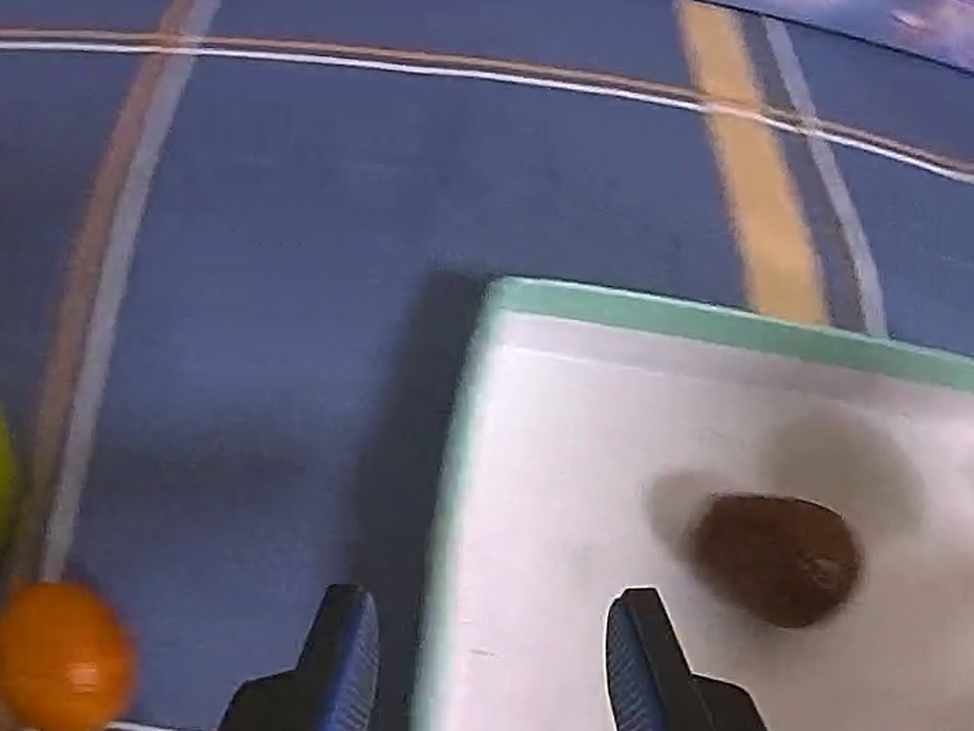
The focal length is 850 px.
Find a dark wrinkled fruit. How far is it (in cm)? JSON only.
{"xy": [785, 557], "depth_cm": 19.7}
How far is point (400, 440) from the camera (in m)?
0.222
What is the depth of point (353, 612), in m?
0.107
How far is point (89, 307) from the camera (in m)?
0.225
